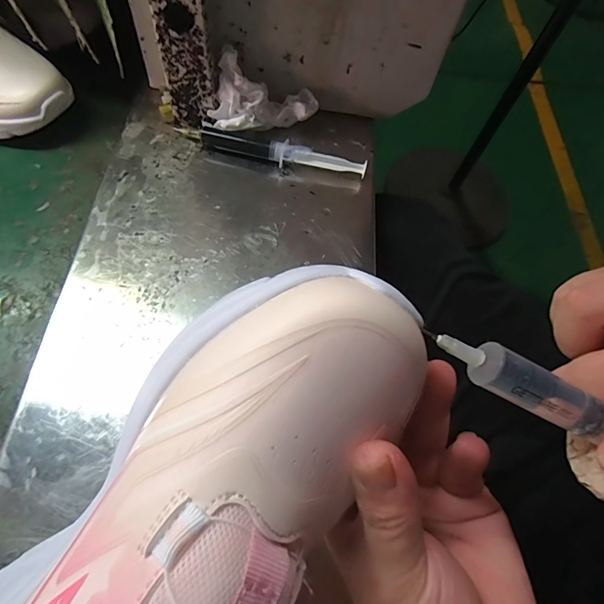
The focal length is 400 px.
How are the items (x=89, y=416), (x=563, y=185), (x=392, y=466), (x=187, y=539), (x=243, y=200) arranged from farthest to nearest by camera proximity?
(x=563, y=185) → (x=243, y=200) → (x=89, y=416) → (x=392, y=466) → (x=187, y=539)

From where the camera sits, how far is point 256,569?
10.7 centimetres

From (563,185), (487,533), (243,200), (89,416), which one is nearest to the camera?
(487,533)

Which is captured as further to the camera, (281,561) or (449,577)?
(449,577)

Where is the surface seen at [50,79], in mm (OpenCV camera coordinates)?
(-230, -203, 368)

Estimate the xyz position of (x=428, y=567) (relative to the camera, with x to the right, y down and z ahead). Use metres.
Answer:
(0.044, 0.093, 0.142)

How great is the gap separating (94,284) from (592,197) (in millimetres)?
1729

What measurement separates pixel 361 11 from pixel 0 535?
43.5 cm

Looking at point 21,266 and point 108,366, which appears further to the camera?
point 21,266

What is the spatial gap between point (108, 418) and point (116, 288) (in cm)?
9.5

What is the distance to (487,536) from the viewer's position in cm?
17.5

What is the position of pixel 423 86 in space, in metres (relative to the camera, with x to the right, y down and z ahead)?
(0.113, -0.200, 0.374)

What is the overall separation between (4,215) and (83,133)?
0.361 ft

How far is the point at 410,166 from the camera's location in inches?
50.76

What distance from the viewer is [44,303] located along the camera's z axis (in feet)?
1.058

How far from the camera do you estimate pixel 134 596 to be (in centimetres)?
10.0

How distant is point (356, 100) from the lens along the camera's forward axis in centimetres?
39.4

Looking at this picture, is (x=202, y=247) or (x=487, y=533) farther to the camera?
(x=202, y=247)

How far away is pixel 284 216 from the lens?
1.131ft

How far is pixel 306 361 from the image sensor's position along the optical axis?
0.392ft

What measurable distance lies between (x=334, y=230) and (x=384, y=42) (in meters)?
0.166

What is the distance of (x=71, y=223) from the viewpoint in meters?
0.358

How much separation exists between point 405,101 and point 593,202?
1463 millimetres
